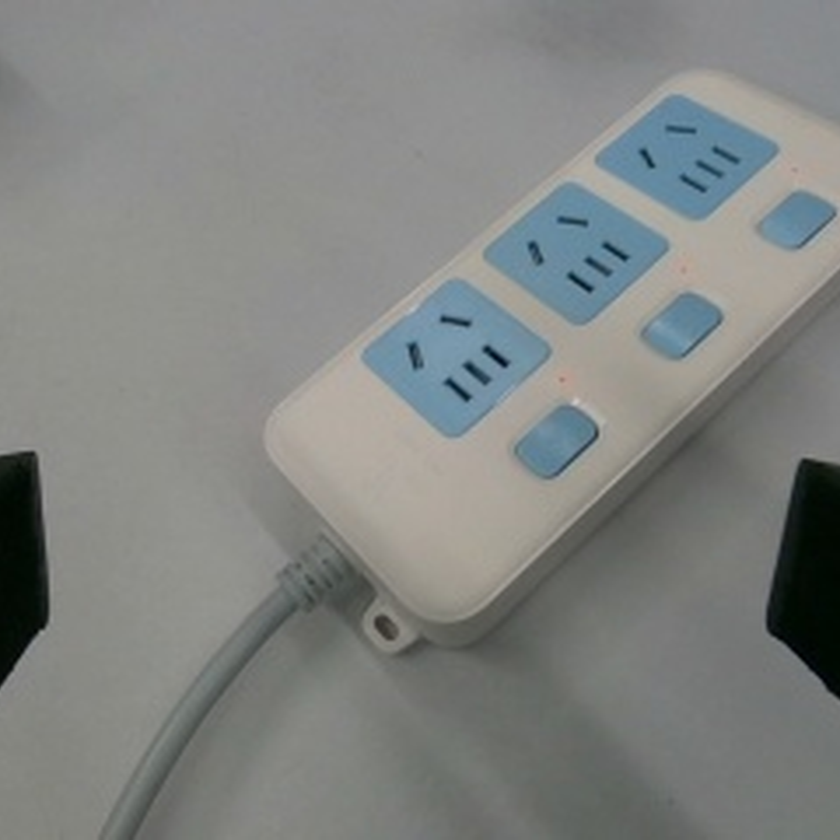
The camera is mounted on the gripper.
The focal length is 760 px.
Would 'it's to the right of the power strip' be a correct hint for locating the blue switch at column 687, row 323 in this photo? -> Yes
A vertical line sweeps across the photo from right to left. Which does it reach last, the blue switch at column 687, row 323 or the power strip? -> The power strip
